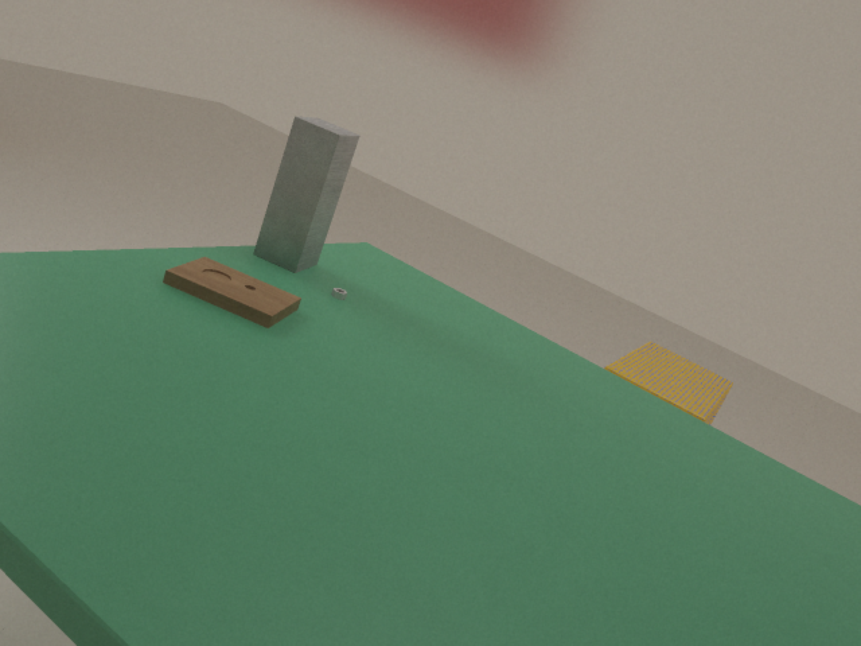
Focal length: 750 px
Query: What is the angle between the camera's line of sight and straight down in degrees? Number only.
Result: 72
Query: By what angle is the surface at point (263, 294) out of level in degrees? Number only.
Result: 0
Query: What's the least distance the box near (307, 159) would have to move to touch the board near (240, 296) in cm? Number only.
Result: 13
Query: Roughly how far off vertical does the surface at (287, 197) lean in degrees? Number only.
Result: 0
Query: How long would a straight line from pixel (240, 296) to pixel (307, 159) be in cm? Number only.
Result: 27
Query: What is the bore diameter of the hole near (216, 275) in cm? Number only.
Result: 4
